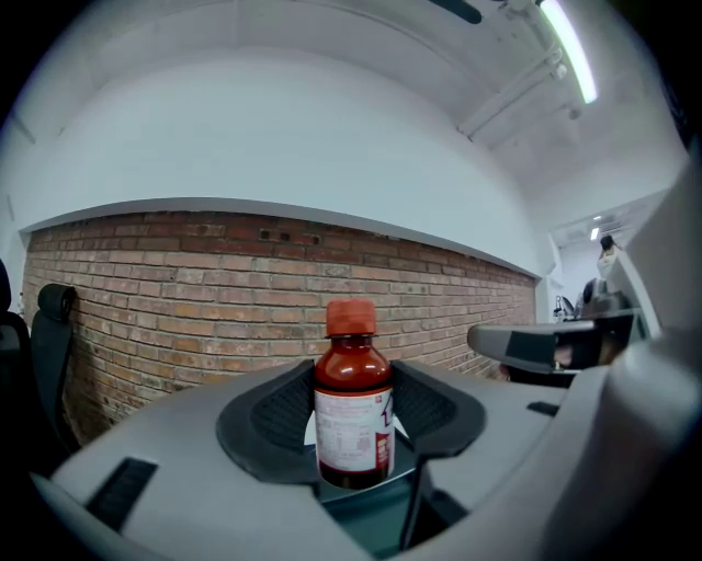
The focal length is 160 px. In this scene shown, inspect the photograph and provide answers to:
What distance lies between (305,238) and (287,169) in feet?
0.856

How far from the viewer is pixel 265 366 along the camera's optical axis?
511mm

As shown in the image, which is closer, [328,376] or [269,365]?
[328,376]

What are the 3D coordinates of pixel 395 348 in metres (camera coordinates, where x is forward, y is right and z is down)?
(0.700, 0.199, 0.306)

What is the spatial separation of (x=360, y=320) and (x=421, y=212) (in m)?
0.750

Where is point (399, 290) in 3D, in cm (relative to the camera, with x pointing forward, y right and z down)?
(74.8, 22.5, 4.5)

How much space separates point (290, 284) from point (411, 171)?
2.542 ft

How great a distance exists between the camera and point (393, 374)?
0.086m

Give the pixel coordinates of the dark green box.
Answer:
(374, 517)

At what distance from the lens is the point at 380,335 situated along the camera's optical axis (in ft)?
2.237

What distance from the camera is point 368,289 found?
0.691m

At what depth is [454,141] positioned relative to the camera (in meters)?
1.018

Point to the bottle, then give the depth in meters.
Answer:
(353, 407), 0.071 meters

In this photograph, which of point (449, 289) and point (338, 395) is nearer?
point (338, 395)

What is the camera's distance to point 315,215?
0.554m

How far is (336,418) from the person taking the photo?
71mm

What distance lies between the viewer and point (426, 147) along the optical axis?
810 mm

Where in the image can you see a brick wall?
(197,285)

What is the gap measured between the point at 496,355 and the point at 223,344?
27.10 inches

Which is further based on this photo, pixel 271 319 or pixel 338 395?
pixel 271 319
